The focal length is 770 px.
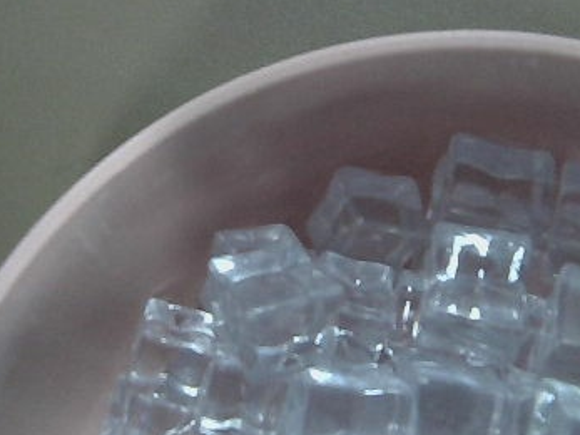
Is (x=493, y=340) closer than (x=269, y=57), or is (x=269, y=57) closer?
(x=493, y=340)

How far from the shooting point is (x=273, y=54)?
235 mm

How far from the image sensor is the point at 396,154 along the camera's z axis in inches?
7.08

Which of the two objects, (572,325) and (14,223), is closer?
(572,325)

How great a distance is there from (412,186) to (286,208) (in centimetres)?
3.1

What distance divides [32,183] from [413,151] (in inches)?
4.78

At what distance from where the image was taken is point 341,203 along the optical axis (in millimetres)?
189

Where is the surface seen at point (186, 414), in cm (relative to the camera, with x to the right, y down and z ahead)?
(-2.4, 4.6, 18.2)

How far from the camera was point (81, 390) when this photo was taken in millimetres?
180

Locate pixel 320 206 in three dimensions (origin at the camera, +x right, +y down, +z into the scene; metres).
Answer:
(0.007, -0.003, 0.191)

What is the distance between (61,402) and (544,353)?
0.107 metres

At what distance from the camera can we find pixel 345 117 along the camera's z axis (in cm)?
15.9

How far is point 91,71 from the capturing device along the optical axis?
23.5 cm

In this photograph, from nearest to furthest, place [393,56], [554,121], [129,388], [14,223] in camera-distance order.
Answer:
[393,56] → [554,121] → [129,388] → [14,223]

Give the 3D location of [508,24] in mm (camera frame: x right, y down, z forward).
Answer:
(67, -59, 235)

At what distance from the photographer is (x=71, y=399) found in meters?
0.178

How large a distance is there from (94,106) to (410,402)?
130 mm

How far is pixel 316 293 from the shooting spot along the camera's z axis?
18.1 cm

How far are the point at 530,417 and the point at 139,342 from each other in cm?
8.9

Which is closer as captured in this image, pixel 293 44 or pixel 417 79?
pixel 417 79

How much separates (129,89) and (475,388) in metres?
0.134

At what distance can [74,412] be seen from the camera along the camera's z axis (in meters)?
0.180

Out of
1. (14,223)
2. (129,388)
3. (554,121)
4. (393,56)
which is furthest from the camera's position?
(14,223)
